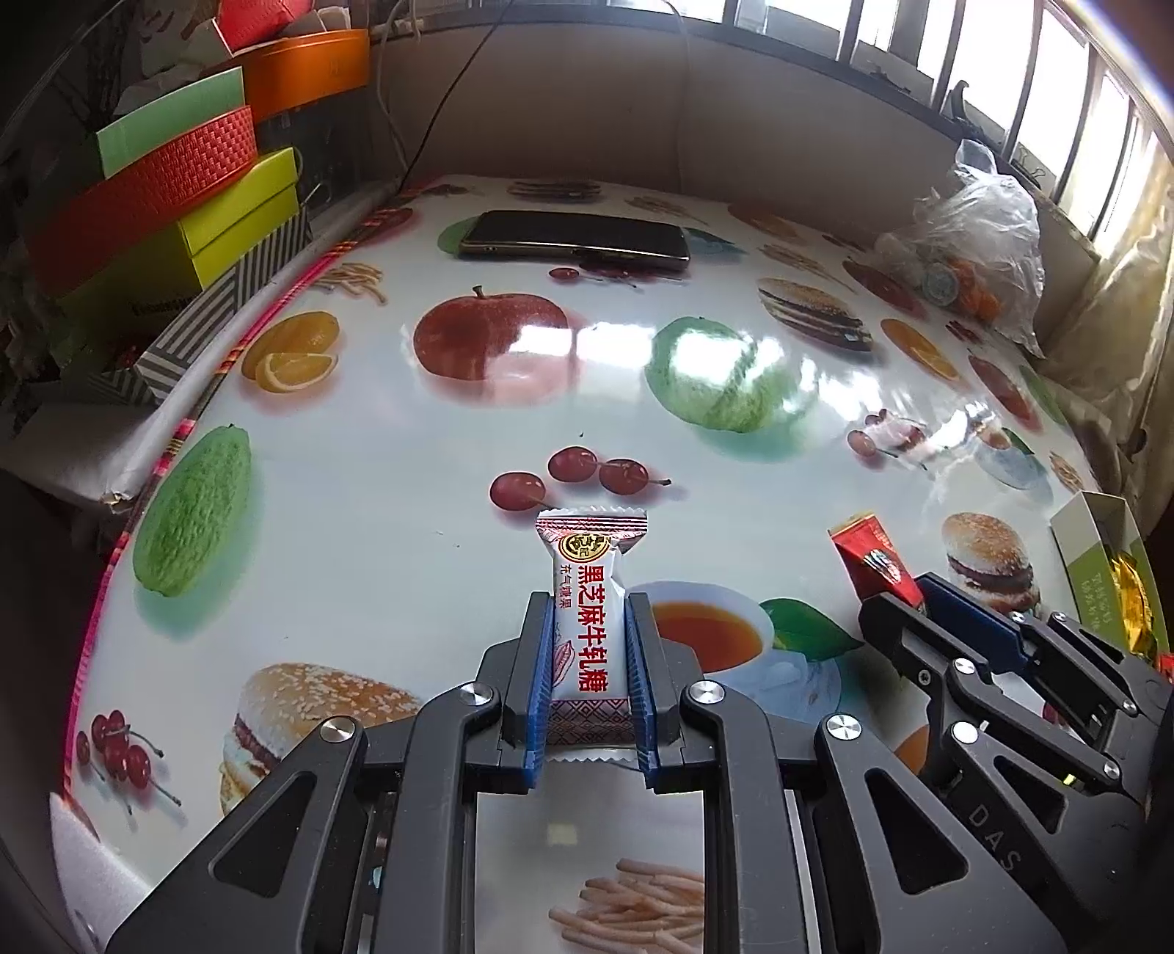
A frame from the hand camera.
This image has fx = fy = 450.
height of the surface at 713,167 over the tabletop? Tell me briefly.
Its height is 3.2 cm.

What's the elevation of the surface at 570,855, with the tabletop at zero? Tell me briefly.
Its height is 0.0 cm.

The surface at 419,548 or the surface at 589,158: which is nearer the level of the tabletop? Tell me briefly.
It's the surface at 419,548.

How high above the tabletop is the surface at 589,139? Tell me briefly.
It's 4.3 cm up.

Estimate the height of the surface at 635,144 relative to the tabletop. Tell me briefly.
Its height is 4.3 cm.

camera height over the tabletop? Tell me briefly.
The camera is at 14.2 cm.

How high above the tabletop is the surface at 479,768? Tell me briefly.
Its height is 6.1 cm.

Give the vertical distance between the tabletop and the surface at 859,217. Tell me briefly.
Its height is 2.9 cm.

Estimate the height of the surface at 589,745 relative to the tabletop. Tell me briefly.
Its height is 2.8 cm.

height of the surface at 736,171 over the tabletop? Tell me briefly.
Its height is 3.4 cm.

